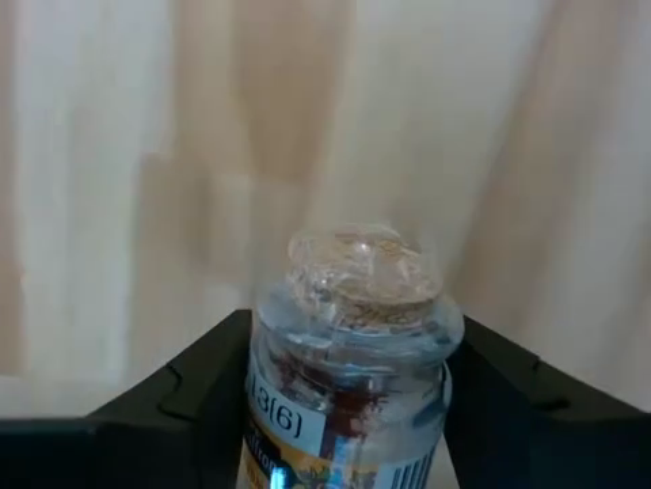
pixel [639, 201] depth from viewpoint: 13 cm
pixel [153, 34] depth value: 9 cm
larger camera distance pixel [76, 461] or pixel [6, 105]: pixel [6, 105]
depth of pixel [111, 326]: 12 cm
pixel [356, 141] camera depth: 11 cm
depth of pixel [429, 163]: 11 cm
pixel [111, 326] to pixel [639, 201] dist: 15 cm
